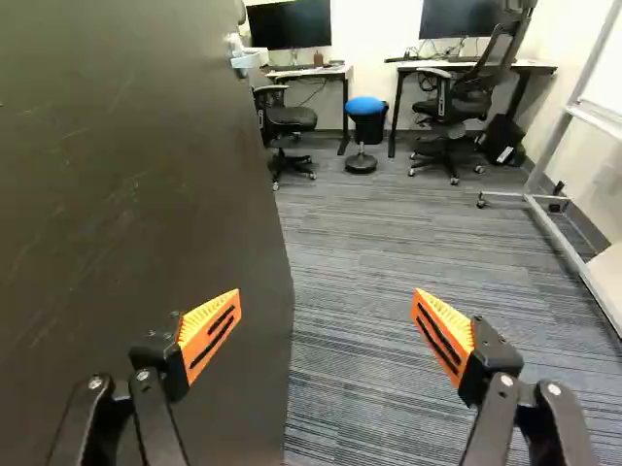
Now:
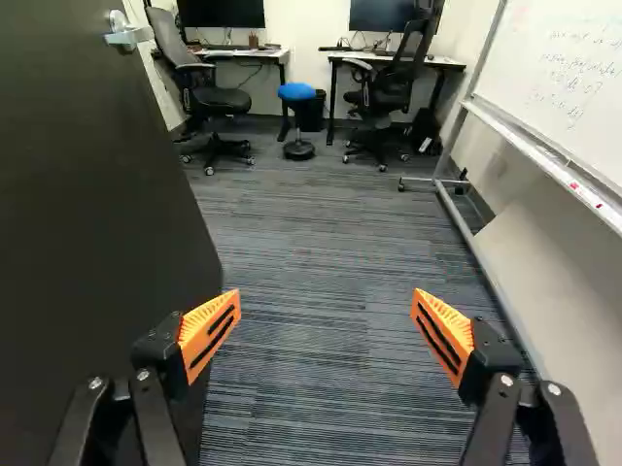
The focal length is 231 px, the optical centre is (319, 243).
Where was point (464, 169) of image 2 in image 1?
[559, 182]
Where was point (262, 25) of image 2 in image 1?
[329, 43]
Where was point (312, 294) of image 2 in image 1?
[390, 324]
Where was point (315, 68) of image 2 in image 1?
[376, 81]
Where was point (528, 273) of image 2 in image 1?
out of view
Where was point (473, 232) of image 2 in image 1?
[584, 260]
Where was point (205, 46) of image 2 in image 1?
[273, 68]
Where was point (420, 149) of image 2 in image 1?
[498, 160]
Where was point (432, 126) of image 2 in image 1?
[512, 134]
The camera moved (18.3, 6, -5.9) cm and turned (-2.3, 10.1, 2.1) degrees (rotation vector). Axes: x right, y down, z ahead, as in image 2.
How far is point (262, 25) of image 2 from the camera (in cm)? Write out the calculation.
Match in image 1: (329, 43)
Lens distortion: small
Corrected for the turn = (329, 43) rotated by (2.3, -10.1, -2.1) degrees = (280, 24)
Shift in x = 280 - 262 = 18 px
Pixels from centre = 280 - 319 = -39 px
Depth = (focal length · move right - pixels from centre · move ahead) / shift = (231 · 18.3 - (-39) · (-5.9)) / 18 = (4227.3 - 230.1) / 18 = 3997.2 / 18 = 222.1 cm
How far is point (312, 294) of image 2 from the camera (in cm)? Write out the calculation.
Match in image 1: (390, 324)
Lens distortion: small
Corrected for the turn = (390, 324) rotated by (2.3, -10.1, -2.1) degrees = (349, 309)
Shift in x = 349 - 312 = 37 px
Pixels from centre = 349 - 319 = 30 px
Depth = (focal length · move right - pixels from centre · move ahead) / shift = (231 · 18.3 - 30 · (-5.9)) / 37 = (4227.3 - (-177)) / 37 = 4404.3 / 37 = 119.0 cm
